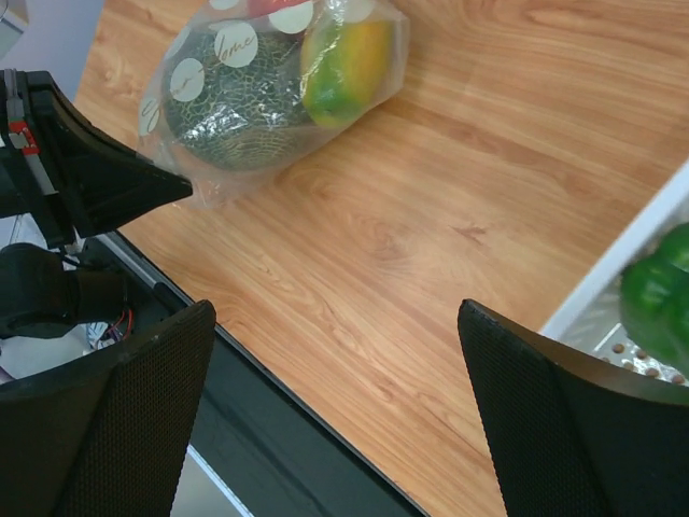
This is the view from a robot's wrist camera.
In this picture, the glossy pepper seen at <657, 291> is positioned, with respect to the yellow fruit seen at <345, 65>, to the right.
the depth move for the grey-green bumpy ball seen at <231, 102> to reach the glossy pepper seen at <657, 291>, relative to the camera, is closer
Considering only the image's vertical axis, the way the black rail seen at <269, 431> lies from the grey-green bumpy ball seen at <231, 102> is down.
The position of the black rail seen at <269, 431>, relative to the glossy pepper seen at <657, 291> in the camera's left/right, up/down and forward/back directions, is 7.9 inches to the left, 5.9 inches down and 8.5 inches forward.
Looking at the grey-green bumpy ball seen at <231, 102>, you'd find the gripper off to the right in this shot.
